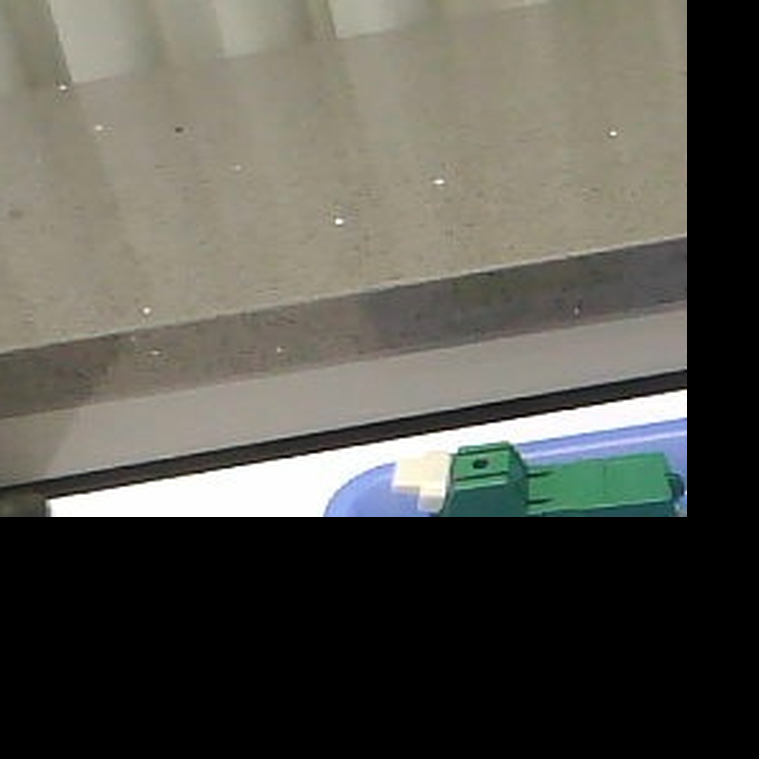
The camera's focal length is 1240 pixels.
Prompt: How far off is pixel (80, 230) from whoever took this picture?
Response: approx. 88.0 centimetres

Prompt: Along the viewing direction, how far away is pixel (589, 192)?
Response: approx. 73.9 centimetres

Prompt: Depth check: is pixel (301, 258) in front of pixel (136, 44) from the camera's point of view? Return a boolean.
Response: true

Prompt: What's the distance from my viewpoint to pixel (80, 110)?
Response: approx. 120.1 centimetres

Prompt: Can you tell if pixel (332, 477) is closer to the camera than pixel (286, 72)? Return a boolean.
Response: true

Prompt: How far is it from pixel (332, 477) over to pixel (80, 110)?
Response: approx. 61.5 centimetres

